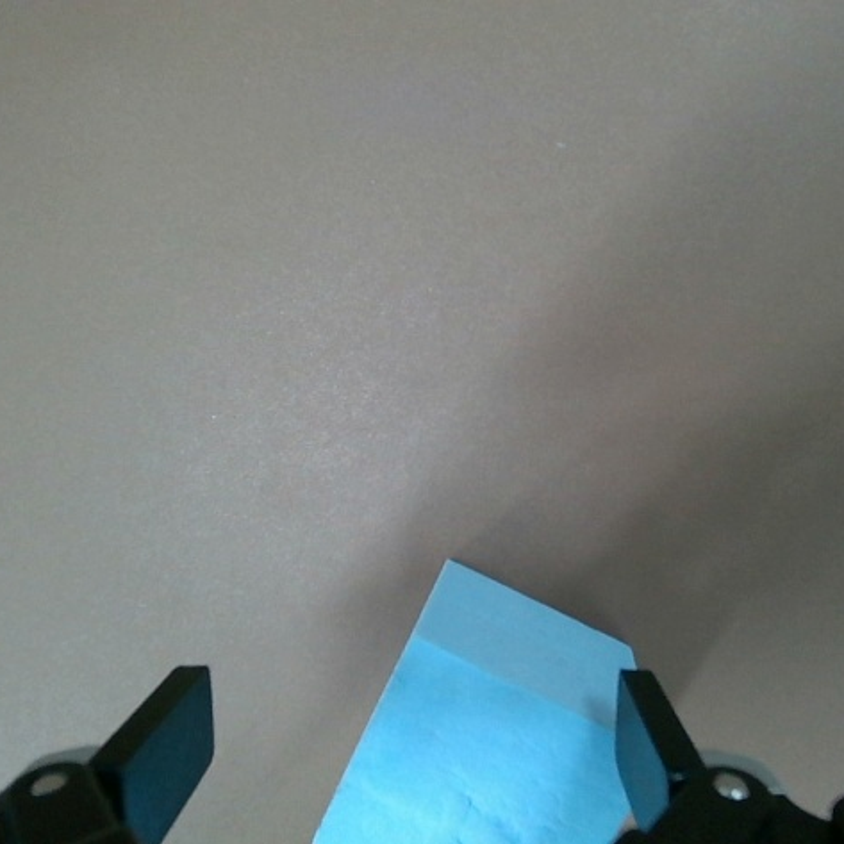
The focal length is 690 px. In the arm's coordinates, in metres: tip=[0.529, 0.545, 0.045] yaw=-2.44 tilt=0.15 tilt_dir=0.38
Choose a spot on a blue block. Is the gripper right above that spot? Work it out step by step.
Blue block: at (488, 743)
Where the gripper would land: (421, 682)
Offset right in the picture ≈ 0.017 m
Offset up in the picture ≈ -0.006 m
Picture right, in the arm's axes = (cos(yaw), sin(yaw)) = (cos(-2.44), sin(-2.44)) = (-0.764, -0.645)
Picture up, in the arm's axes = (-sin(yaw), cos(yaw)) = (0.645, -0.764)
Move = offset right × picture right + offset up × picture up = 0.017 × (-0.764, -0.645) + (-0.006) × (0.645, -0.764) = (-0.017, -0.006) m
Target = tip + move = (0.529, 0.545) + (-0.017, -0.006) = (0.512, 0.539) m
Distance to move = √((-0.017)² + (-0.006)²) = 0.018 m
Lined up (within 0.02 m)? 0.018 < 0.02, so yes
